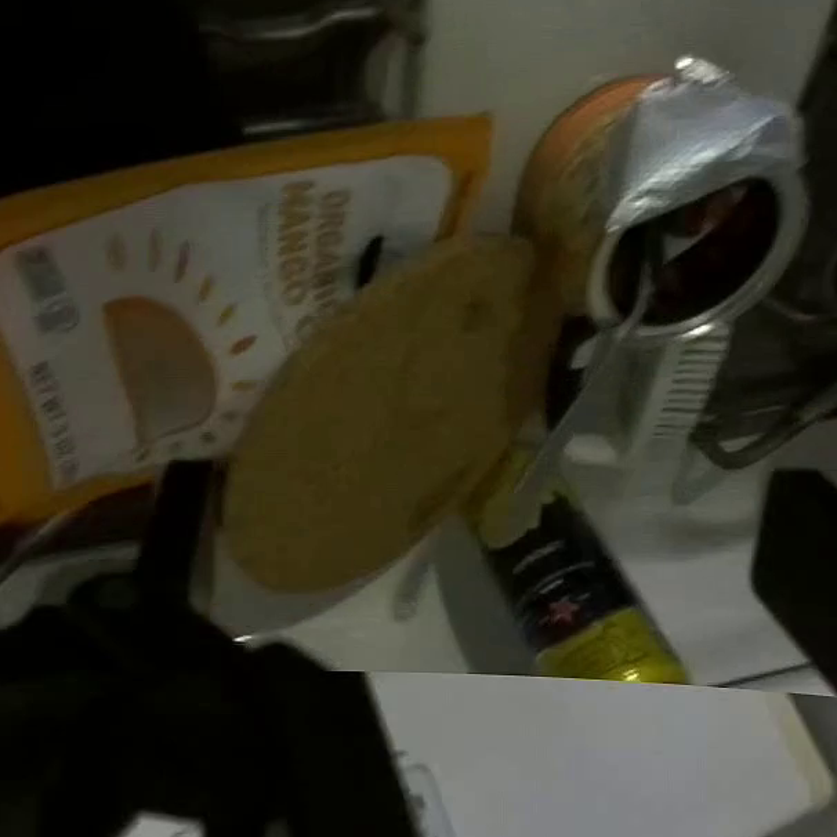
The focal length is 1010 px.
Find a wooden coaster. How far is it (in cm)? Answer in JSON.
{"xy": [401, 398], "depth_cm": 40.1}
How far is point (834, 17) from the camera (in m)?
0.390
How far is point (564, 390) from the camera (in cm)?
47.1
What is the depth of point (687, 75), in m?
0.375
